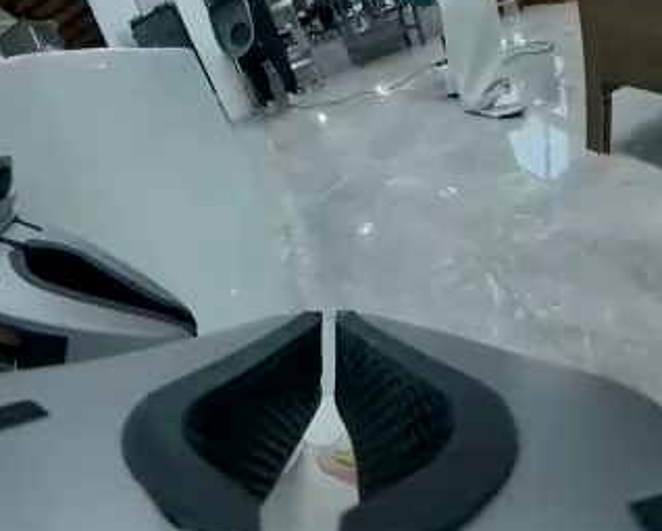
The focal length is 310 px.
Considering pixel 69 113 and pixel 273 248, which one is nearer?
pixel 69 113

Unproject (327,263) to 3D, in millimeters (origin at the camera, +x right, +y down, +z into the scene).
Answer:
(-7, -4, 755)

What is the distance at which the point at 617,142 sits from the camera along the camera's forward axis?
604 mm

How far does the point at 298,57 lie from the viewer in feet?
7.74

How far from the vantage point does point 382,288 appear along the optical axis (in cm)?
64.2

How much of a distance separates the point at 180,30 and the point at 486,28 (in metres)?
2.85

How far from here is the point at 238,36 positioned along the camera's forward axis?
1588 mm

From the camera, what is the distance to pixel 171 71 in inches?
18.58

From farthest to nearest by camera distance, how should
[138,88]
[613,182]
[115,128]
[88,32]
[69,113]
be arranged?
[88,32] → [613,182] → [138,88] → [115,128] → [69,113]

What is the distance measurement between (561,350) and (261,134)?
6.143 ft

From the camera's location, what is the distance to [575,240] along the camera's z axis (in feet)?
1.69

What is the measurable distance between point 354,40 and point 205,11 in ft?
4.67

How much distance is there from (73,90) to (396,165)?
0.89 m

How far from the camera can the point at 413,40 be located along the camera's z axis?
2554mm

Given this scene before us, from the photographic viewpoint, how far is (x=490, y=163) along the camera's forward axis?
773 mm

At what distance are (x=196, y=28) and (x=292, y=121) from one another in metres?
1.51

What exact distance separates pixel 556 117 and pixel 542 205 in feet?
1.46

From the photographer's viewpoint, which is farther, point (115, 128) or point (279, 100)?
point (279, 100)

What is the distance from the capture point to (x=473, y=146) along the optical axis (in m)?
0.86

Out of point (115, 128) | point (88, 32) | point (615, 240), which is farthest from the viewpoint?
point (88, 32)

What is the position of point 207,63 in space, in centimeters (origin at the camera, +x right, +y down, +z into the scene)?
(-114.5, -174.5, 229.4)

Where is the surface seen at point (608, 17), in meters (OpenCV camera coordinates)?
(0.563, -0.434, 0.362)

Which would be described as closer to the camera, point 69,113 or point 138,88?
point 69,113
